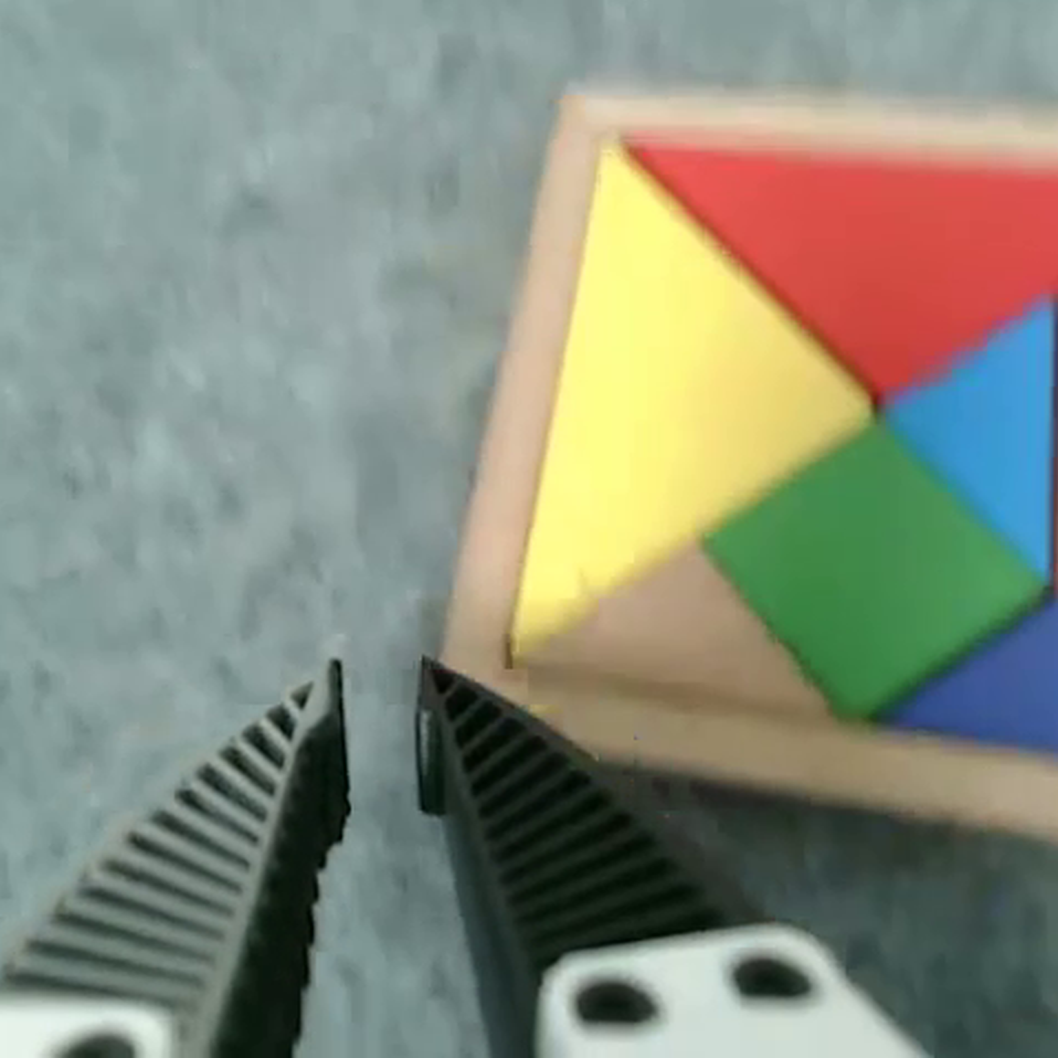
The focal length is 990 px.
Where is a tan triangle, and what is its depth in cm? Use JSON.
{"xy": [670, 628], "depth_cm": 14.0}
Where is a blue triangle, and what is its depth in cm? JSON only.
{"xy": [979, 422], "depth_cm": 14.4}
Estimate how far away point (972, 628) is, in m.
0.137
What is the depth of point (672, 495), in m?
0.143
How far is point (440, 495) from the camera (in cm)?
15.8
